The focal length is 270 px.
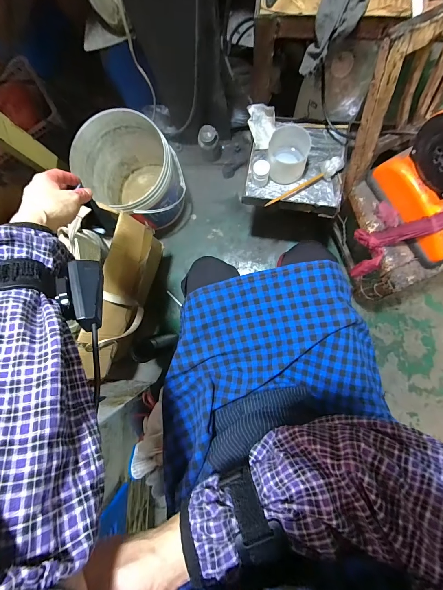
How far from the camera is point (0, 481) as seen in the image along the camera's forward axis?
144 millimetres

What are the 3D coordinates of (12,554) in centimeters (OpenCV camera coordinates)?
(-10.3, 12.8, 13.2)

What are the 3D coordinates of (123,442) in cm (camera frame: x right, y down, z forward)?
(-22.7, 34.3, 62.3)

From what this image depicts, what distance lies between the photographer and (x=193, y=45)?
1.957ft

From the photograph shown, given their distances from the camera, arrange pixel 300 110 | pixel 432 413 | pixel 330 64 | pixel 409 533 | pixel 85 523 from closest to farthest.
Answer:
pixel 85 523 → pixel 409 533 → pixel 330 64 → pixel 300 110 → pixel 432 413

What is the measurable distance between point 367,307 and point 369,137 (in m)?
0.528

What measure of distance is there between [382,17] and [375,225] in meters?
0.352

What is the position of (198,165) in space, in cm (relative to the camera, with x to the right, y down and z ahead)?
(-8.6, -47.8, 98.8)

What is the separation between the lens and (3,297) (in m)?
0.212

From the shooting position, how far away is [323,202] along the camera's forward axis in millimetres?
634

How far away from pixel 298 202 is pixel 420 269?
11.97 inches

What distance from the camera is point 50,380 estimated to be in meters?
0.180

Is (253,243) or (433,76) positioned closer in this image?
(433,76)

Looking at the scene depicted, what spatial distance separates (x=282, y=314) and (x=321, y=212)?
0.348 metres

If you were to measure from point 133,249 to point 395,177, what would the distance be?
58.7 centimetres

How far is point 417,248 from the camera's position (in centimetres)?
56.8

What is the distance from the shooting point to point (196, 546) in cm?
19.4

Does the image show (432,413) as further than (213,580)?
Yes

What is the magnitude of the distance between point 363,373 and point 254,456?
0.868 ft

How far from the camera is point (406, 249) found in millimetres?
591

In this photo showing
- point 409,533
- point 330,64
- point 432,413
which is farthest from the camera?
point 432,413

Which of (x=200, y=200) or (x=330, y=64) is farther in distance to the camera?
(x=200, y=200)

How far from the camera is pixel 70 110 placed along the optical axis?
1.099 m
